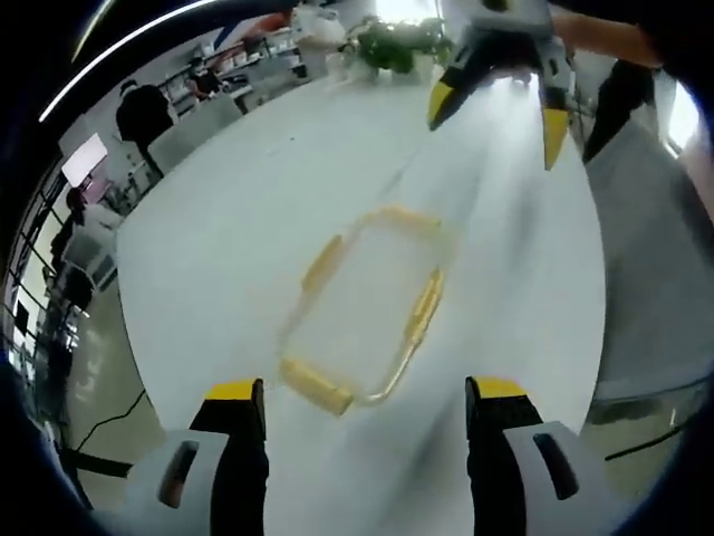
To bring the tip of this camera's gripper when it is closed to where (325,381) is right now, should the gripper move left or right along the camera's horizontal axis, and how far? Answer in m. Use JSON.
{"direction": "left", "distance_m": 0.028}

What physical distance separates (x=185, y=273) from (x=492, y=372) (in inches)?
15.19

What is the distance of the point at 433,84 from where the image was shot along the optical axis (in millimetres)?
605

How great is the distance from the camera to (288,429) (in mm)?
151

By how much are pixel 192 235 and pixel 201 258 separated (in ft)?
0.27

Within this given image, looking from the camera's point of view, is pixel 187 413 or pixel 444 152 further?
pixel 444 152

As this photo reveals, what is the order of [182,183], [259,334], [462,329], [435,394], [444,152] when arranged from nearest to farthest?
1. [435,394]
2. [462,329]
3. [259,334]
4. [444,152]
5. [182,183]

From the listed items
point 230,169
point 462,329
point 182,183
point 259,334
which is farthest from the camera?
point 182,183

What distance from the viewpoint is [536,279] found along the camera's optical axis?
187mm

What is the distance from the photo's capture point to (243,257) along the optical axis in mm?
264

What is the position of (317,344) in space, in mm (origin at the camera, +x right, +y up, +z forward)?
(-39, -64, 190)

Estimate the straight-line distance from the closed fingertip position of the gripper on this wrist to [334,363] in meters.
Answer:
0.06

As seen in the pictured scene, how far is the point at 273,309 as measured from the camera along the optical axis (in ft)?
0.71

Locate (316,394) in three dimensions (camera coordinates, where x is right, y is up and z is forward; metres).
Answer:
(-0.038, -0.100, 0.166)

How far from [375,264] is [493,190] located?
187mm

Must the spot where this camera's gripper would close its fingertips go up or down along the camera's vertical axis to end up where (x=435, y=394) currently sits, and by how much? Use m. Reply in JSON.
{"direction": "down", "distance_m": 0.043}

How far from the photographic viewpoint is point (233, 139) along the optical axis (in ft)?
1.94

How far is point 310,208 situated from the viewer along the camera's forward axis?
0.29 meters

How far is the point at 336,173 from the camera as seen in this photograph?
327mm

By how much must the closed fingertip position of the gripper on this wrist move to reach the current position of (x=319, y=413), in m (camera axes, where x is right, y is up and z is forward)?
(-0.032, -0.062, 0.033)

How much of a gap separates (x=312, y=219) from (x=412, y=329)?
17.5 centimetres

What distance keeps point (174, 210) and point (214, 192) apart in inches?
5.52

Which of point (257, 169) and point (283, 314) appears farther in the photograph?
point (257, 169)

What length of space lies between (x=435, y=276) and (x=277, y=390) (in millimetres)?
172

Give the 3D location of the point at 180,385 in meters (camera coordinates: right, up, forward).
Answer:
(-0.204, -0.130, 0.178)

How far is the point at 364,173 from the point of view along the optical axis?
31.6 cm

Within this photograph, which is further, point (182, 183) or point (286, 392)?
point (182, 183)
